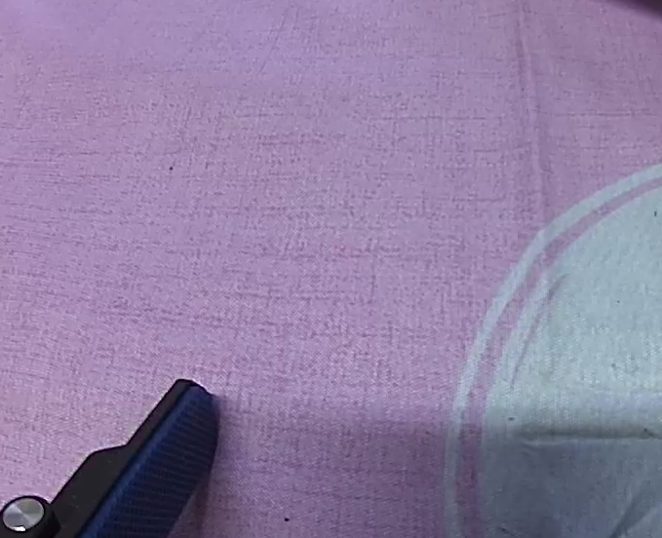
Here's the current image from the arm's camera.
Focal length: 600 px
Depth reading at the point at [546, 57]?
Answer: 15.7 centimeters
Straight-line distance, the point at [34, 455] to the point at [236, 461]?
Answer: 5.2 centimeters
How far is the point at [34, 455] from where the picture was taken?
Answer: 12.3 centimeters
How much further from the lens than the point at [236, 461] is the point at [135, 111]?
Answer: 6.0 centimeters
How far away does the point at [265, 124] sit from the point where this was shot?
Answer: 16.1 centimeters
